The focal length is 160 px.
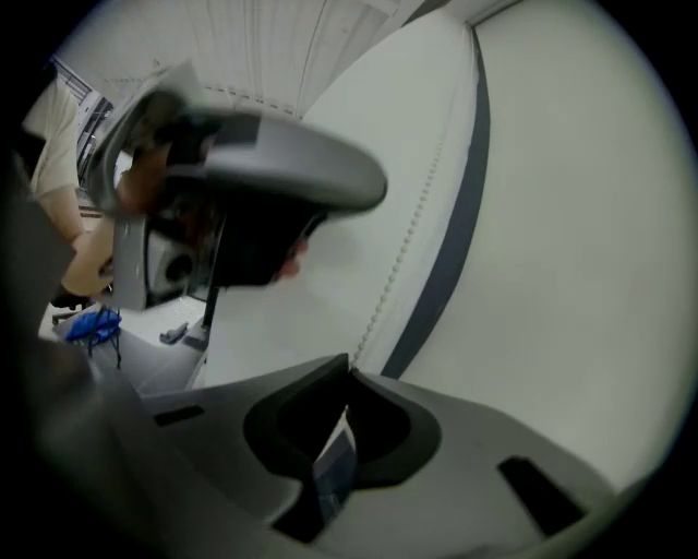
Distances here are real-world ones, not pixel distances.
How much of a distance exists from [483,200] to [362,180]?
0.240 meters

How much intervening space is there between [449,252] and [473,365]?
0.479 feet

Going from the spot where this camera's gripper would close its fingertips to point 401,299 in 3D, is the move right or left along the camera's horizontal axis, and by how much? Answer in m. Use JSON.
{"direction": "right", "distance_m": 0.077}

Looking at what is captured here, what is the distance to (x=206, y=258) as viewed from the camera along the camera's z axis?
9.8cm

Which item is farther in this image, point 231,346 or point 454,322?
point 454,322

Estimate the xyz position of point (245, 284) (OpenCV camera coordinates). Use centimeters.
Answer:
(-7.2, 0.5, 10.3)

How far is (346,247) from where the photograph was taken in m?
0.162

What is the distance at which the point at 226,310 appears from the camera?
130 mm

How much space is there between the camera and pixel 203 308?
62.3 cm

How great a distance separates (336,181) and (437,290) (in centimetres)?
18.6

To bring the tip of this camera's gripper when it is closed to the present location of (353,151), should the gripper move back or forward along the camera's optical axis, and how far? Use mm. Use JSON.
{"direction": "back", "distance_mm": 34}

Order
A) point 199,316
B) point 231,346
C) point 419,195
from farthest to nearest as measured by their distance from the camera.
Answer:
point 199,316 → point 419,195 → point 231,346

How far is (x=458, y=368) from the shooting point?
0.551 feet

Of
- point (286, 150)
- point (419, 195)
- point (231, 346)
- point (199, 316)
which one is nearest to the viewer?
point (286, 150)

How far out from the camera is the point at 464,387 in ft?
0.503

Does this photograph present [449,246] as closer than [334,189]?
No

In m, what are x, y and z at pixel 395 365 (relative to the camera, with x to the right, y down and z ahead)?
(0.065, 0.125, 0.211)

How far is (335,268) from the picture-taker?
163mm

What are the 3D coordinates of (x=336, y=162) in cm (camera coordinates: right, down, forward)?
(-0.6, -5.5, 6.9)

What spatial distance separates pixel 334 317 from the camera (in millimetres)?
175

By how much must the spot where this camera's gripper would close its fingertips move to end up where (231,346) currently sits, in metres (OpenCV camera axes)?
(-0.113, 0.018, 0.032)

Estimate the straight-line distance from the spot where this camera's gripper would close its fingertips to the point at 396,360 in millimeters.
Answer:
144

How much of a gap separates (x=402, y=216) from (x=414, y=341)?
15.9cm

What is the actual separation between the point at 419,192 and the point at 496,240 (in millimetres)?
125

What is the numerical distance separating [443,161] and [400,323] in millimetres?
245

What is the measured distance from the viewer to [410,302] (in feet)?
0.714

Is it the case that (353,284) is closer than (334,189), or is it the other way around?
(334,189)
